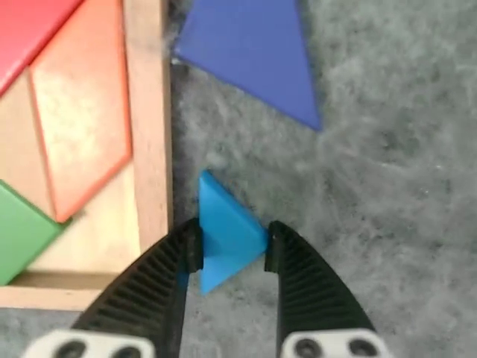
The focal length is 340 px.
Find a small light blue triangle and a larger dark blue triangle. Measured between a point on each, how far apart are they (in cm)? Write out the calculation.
Small light blue triangle: at (224, 224), depth ~ 12.1 cm
Larger dark blue triangle: at (250, 52), depth ~ 10.1 cm
Gap in the image plane ~ 5.5 cm
Depth gap = 12.1 - 10.1 = 2.0 cm
Straight-line distance = sqrt(gap in the image plane**2 + depth gap**2) = sqrt(5.5**2 + 2.0**2) = 5.9 cm
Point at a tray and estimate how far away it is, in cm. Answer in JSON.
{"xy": [147, 112], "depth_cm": 10.3}
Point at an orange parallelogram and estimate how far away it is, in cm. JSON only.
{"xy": [78, 112], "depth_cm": 10.5}
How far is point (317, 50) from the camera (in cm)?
10.2
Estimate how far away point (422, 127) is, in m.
0.113
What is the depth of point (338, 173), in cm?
11.9
